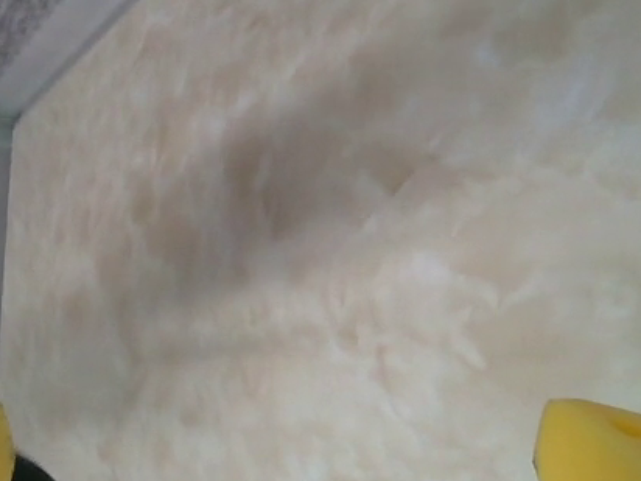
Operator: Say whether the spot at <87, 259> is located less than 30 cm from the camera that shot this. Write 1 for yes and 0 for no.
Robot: 0
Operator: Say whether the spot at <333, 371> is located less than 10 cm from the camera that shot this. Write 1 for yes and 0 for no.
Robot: 0
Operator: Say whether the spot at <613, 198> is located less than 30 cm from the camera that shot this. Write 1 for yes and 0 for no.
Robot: 1
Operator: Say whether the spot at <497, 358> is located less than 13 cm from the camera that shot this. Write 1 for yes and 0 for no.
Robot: 0
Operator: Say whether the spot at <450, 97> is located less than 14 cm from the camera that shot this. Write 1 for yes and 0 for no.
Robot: 0
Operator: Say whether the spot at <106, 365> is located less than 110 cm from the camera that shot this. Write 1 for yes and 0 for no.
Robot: 1
